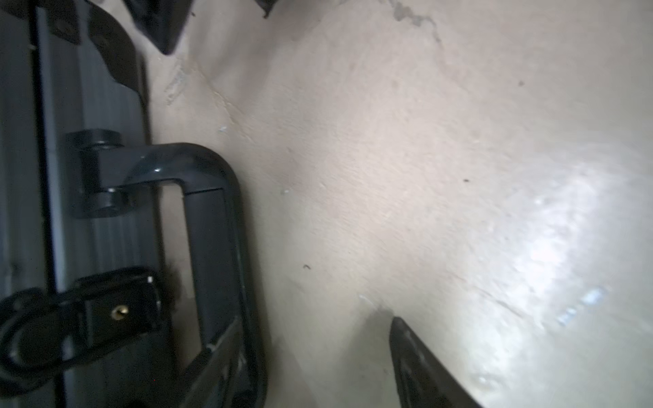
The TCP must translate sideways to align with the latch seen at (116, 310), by 9.3 cm left.
